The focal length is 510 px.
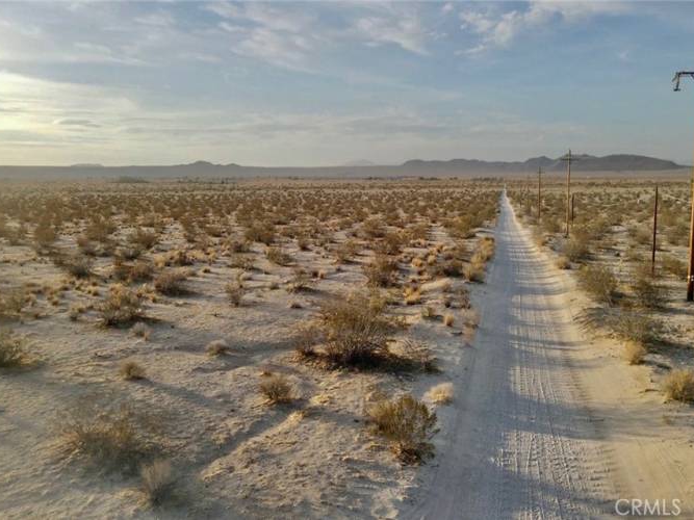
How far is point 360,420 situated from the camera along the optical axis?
8.02 metres

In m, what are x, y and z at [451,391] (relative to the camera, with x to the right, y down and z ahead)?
(1.84, 2.32, 8.97)

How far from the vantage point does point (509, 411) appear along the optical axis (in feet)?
27.4

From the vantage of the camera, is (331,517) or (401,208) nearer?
(331,517)

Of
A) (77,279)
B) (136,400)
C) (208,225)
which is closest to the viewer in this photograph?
(136,400)

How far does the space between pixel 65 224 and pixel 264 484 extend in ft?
116

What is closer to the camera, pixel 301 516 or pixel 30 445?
pixel 301 516

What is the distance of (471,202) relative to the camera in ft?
188

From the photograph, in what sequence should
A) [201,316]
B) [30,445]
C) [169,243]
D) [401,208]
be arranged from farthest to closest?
[401,208] > [169,243] > [201,316] > [30,445]

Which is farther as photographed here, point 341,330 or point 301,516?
point 341,330

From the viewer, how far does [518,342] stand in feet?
38.6

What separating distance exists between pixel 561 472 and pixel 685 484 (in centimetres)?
148

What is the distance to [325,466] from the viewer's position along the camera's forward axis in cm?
672

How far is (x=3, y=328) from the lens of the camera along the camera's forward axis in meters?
12.1

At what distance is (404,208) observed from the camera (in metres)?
51.0

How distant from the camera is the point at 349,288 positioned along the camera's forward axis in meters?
17.2

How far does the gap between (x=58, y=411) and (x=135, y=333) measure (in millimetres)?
4111

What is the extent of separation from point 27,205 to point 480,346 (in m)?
51.5

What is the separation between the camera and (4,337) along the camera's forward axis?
33.9 ft

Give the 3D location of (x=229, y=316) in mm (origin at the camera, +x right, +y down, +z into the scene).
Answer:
(-3195, 1542, 13896)

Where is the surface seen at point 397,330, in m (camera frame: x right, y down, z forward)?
(1.24, 1.71, 12.39)

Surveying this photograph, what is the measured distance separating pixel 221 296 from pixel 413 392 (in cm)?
872

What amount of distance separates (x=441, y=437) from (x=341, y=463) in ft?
5.30
